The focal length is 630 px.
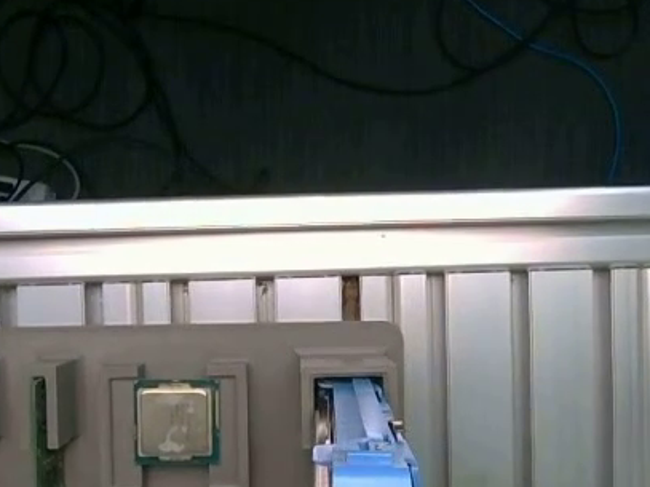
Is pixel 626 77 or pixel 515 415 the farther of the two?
pixel 626 77

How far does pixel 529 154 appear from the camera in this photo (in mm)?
1140

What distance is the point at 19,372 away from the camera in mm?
279

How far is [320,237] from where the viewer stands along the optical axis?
29.5 cm

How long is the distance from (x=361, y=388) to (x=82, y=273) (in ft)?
0.48

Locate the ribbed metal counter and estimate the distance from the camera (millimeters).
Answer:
(612, 379), 296 millimeters

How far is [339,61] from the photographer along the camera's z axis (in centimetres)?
113.1

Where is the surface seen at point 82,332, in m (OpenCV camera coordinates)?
(-0.110, 0.040, 0.282)

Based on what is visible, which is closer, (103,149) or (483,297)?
(483,297)

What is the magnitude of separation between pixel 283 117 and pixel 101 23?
35.7 cm

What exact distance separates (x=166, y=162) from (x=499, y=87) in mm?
601

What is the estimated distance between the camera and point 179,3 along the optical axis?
1.13 meters

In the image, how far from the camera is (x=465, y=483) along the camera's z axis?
0.954 ft

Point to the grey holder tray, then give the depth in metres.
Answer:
[23,356], 0.279 metres

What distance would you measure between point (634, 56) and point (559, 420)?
3.472 feet

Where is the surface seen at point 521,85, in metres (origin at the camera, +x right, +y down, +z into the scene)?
(0.350, -0.280, 1.145)

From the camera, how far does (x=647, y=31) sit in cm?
116.0

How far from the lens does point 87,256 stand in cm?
29.1

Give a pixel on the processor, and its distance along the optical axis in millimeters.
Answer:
(176, 423), 269 millimeters
